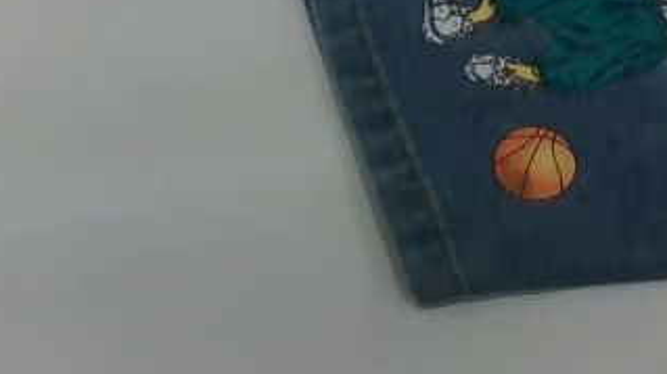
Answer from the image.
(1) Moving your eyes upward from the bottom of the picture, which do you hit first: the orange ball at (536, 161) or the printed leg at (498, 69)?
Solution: the orange ball
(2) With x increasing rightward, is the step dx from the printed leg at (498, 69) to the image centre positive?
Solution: no
